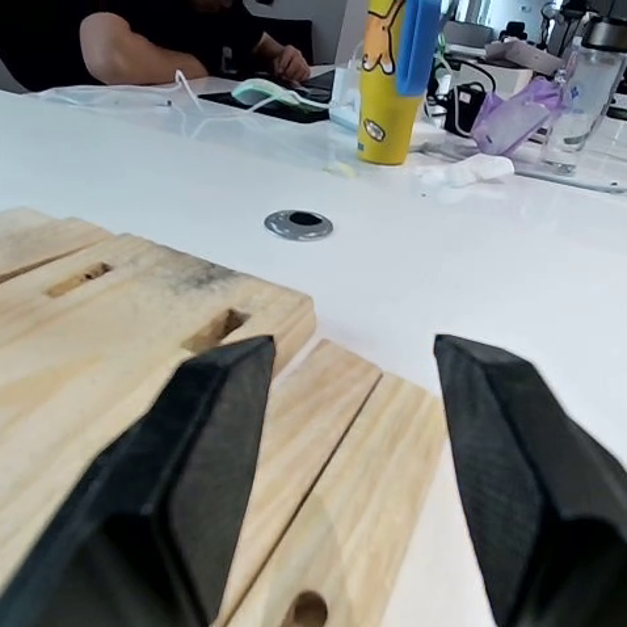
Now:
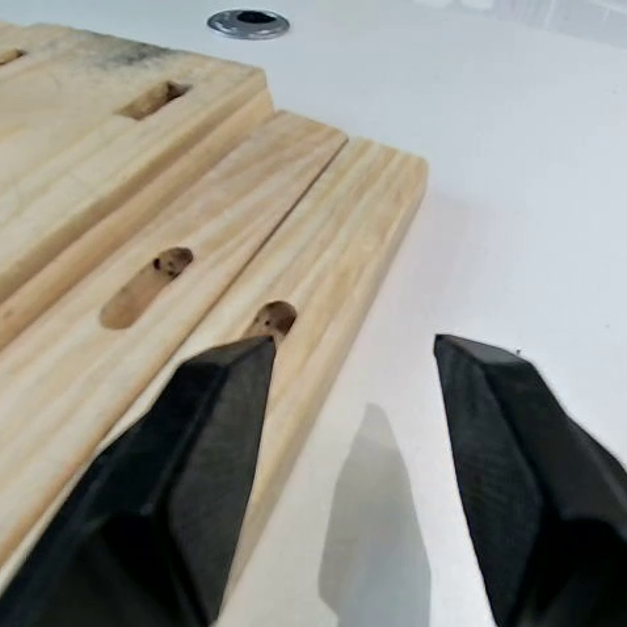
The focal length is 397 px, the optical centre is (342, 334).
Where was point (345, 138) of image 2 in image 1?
[379, 373]
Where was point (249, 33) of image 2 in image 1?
[299, 235]
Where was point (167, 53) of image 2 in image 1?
[231, 275]
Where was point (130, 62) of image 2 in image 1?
[199, 285]
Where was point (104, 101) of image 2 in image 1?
[173, 331]
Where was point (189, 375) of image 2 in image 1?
on the gripper
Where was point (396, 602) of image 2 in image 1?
out of view
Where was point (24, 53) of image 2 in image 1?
[109, 268]
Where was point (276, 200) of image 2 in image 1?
[315, 449]
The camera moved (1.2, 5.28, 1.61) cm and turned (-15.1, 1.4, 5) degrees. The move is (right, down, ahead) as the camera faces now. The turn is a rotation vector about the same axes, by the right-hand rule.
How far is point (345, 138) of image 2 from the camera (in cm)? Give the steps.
In image 1: (379, 373)
Lens distortion: small
Without the rotation = (379, 373) rotated by (15.1, -1.4, -5) degrees = (368, 265)
Parallax in y = 265 - 138 = 127 px
Pixels from centre = 265 - 334 = -69 px
Depth = (focal length * move down - pixels from centre * move ahead) / parallax = (397 * 5.28 - (-69) * 1.61) / 127 = (2096.16 - (-111.09)) / 127 = 2207.25 / 127 = 17.4 cm
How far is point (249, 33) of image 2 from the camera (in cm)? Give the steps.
In image 1: (299, 235)
Lens distortion: small
Without the rotation = (299, 235) rotated by (15.1, -1.4, -5) degrees = (270, 118)
Parallax in y = 118 - 33 = 85 px
Pixels from centre = 118 - 334 = -216 px
Depth = (focal length * move down - pixels from centre * move ahead) / parallax = (397 * 5.28 - (-216) * 1.61) / 85 = (2096.16 - (-347.76)) / 85 = 2443.92 / 85 = 28.8 cm
